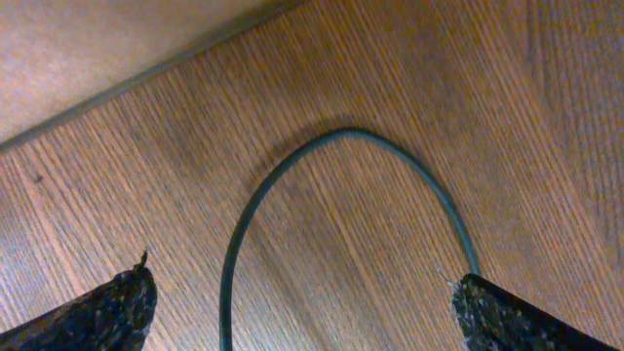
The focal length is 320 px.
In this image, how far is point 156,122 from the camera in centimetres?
12.9

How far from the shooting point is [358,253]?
134 millimetres

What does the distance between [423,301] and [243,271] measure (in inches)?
3.07

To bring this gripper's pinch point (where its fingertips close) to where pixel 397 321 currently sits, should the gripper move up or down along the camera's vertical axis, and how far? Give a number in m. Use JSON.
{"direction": "down", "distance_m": 0.029}

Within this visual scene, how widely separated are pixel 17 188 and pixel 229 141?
89 mm

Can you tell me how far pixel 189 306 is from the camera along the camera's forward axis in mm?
133

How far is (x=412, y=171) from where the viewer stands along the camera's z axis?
13.3cm

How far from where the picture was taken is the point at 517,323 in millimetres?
71

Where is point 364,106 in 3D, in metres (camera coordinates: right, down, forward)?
(0.021, -0.029, 0.131)

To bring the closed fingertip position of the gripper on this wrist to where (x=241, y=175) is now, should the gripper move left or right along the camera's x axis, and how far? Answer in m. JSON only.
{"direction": "left", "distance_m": 0.029}

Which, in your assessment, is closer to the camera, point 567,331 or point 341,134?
point 567,331

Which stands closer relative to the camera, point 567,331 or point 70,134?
point 567,331

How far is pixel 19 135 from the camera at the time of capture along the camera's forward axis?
127mm

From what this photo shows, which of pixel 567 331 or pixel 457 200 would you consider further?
pixel 457 200

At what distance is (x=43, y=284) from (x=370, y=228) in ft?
0.454

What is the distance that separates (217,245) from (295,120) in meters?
0.061

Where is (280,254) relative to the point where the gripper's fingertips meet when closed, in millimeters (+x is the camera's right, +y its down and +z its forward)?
(-13, -1, 38)

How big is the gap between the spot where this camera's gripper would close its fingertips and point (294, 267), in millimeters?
39

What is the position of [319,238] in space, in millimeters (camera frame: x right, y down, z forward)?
(3, 26, 133)

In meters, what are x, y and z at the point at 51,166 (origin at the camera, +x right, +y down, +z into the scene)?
(-0.107, -0.004, 0.129)

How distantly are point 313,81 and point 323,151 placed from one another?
2.9 centimetres

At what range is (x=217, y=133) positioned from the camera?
13.0 cm

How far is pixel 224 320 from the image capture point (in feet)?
0.433

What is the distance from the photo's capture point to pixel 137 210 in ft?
0.428

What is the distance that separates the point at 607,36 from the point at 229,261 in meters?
0.184
